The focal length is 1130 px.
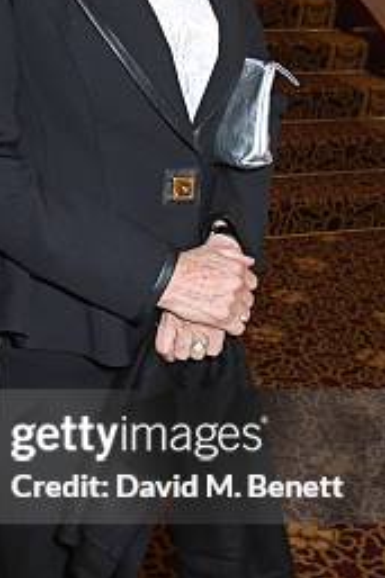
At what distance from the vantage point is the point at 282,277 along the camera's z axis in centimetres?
455

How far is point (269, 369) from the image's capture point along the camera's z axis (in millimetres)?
3768

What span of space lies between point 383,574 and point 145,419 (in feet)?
5.14

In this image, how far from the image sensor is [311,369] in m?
3.81

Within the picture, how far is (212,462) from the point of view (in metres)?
1.53

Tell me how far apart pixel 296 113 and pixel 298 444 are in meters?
2.68

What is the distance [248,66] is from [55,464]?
57cm

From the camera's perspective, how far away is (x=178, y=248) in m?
1.44

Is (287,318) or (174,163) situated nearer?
(174,163)

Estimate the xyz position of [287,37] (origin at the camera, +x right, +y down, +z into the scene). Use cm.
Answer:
(50, -134, 603)

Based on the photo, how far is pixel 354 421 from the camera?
357cm

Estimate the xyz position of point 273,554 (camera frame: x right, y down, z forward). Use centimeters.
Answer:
(11, 37, 164)

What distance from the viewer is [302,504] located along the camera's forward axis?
3138 millimetres

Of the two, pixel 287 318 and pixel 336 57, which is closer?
pixel 287 318

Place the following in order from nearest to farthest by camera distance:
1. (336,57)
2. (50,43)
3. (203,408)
1. (50,43)
2. (203,408)
3. (336,57)

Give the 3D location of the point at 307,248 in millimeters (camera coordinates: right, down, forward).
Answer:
(490, -176, 4932)

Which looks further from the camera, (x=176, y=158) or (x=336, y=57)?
(x=336, y=57)

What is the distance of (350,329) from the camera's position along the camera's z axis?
4127mm

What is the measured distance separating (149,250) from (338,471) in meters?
2.12

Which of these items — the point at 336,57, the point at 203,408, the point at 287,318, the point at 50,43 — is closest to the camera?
the point at 50,43

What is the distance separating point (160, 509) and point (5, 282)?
379mm

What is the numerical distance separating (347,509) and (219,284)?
187 cm

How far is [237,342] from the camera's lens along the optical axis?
1.57 meters
